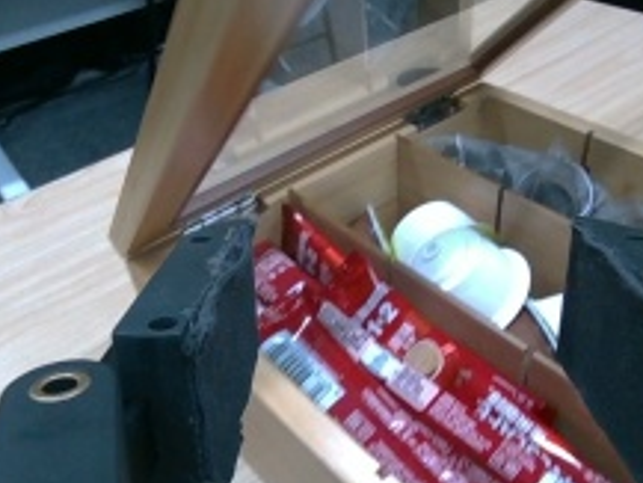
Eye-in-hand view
Depth check: is the red sachets at pixel (451, 422) in front of the surface at (594, 223) from the camera's point of view? (Y/N)
N.

Distance between the surface at (7, 176) and the surface at (445, 259) please
In centimeters, please. A rough figure will do.
172 cm.

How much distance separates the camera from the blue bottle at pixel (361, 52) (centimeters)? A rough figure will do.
Not found.

